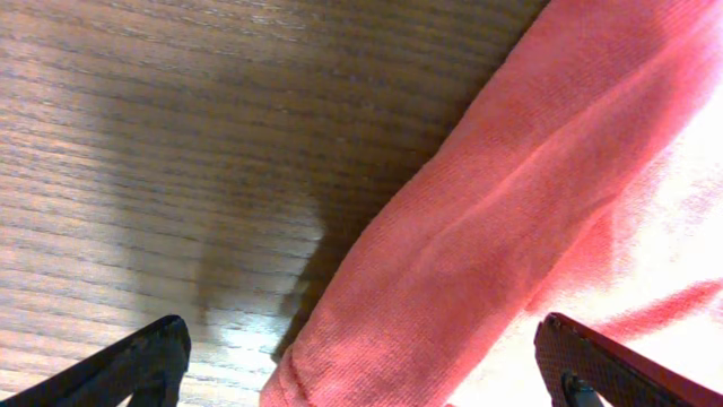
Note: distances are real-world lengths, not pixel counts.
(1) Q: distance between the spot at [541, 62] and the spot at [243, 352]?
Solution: 11.0 cm.
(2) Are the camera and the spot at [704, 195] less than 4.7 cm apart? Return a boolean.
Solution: False
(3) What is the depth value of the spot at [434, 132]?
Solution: 9.1 cm.
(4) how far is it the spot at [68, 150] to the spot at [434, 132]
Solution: 8.9 cm.
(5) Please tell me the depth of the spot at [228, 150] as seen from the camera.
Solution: 8.9 cm.
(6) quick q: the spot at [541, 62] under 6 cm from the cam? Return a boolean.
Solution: False
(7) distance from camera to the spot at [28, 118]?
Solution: 8.5 cm.
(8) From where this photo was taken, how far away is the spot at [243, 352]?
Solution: 10.7 cm.
